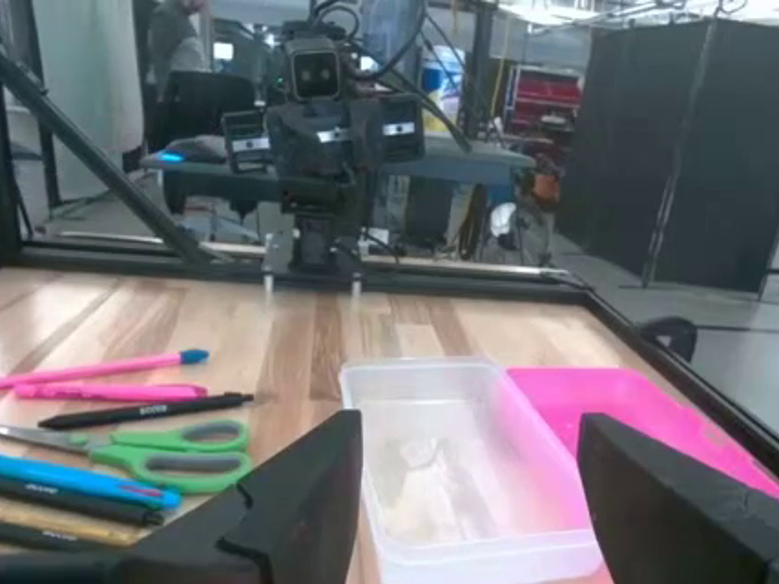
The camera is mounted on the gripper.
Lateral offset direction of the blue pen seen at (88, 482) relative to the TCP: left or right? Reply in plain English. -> Horizontally, the blue pen seen at (88, 482) is offset from the gripper to the left.
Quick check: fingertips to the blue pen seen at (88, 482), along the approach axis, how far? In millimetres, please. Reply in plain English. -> The forward distance from the fingertips along the gripper's pointing direction to the blue pen seen at (88, 482) is 193 millimetres.
